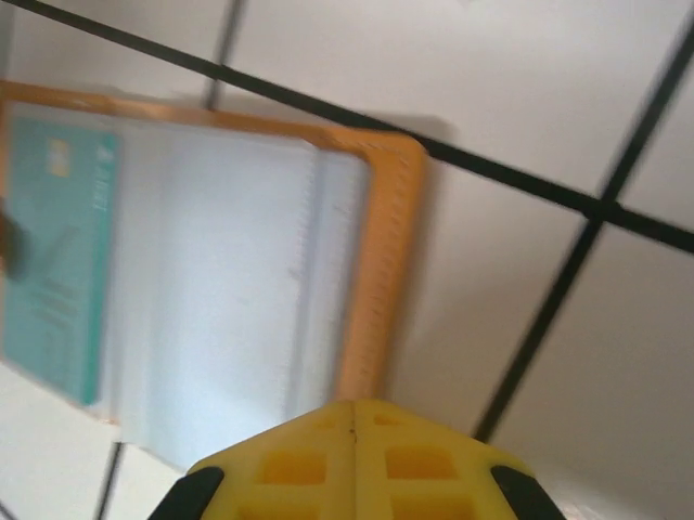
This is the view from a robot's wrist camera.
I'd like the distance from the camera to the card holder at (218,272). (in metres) 0.096 m
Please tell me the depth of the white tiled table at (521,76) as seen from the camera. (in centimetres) 8.5 cm
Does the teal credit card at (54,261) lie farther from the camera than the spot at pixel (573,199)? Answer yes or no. yes
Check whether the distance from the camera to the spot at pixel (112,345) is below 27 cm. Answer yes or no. yes
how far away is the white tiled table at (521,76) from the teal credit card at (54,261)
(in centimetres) 14.6 cm
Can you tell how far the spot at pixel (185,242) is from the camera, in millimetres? 99 mm
